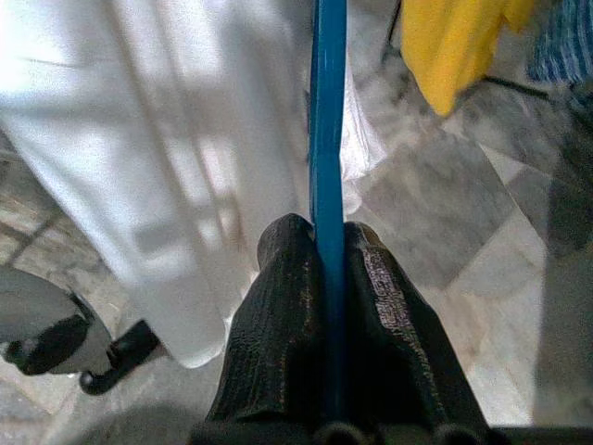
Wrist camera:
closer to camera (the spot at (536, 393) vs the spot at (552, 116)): The spot at (536, 393).
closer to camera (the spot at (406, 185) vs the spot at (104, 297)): The spot at (104, 297).
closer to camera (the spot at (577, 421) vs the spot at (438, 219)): The spot at (577, 421).
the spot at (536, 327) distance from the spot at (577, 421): 16.3 cm.
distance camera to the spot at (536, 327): 74.7 cm.
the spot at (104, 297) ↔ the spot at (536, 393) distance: 85.4 cm.
